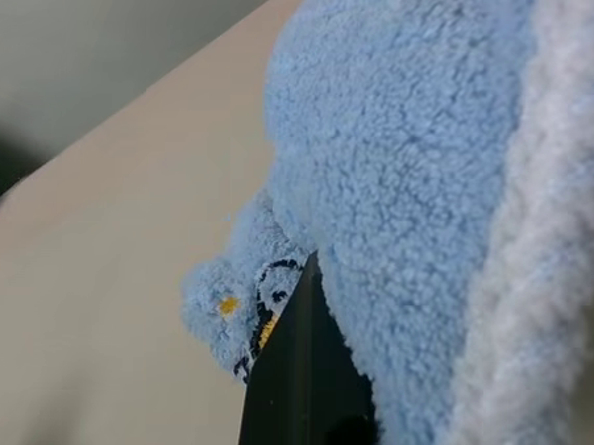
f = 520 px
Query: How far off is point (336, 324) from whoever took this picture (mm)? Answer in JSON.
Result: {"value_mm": 66}
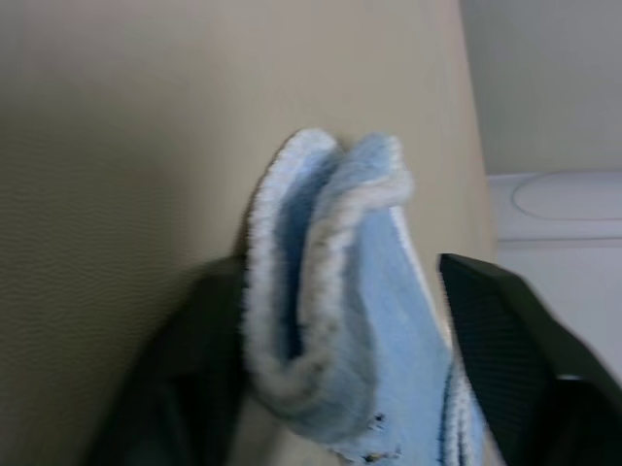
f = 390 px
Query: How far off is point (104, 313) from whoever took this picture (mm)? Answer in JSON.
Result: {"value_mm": 64}
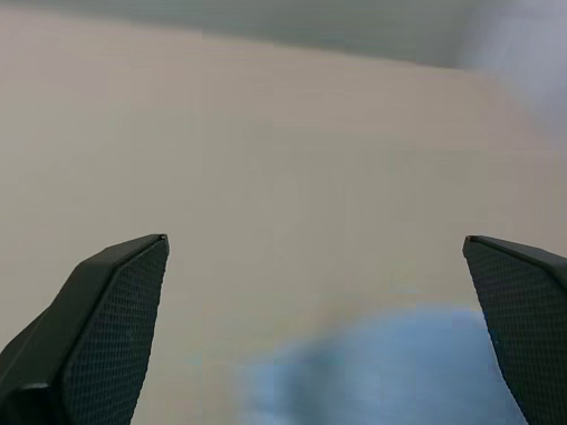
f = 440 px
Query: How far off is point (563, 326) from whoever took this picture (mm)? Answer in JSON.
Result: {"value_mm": 71}
